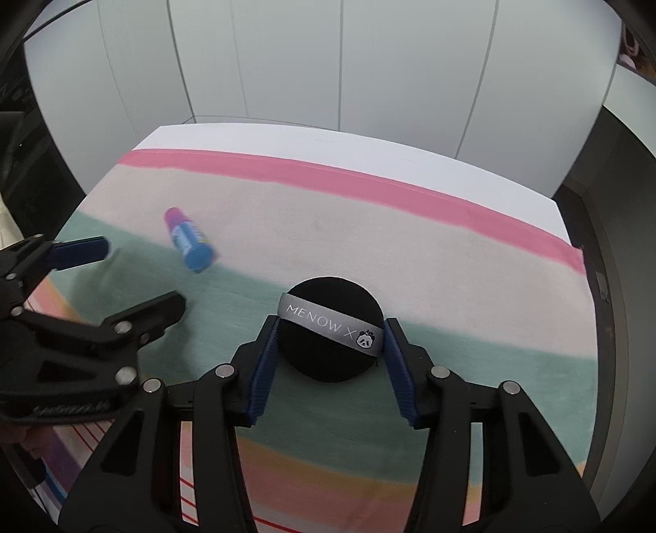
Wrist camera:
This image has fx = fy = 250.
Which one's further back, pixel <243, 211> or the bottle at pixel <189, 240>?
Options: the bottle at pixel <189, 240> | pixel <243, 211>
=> pixel <243, 211>
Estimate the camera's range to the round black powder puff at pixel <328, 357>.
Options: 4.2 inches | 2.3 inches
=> 4.2 inches
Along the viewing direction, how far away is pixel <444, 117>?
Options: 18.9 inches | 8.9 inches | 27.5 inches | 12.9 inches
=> 27.5 inches
